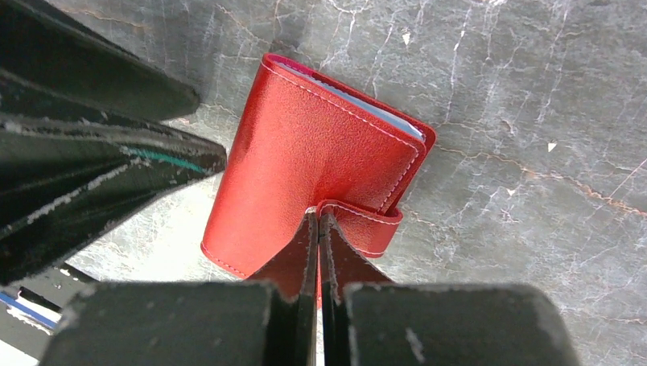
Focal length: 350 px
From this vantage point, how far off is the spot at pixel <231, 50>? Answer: 14.9 centimeters
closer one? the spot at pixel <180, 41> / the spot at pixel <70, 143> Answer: The spot at pixel <70, 143>
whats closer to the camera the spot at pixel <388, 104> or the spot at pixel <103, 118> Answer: The spot at pixel <103, 118>
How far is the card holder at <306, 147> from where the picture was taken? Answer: 14.5 centimeters
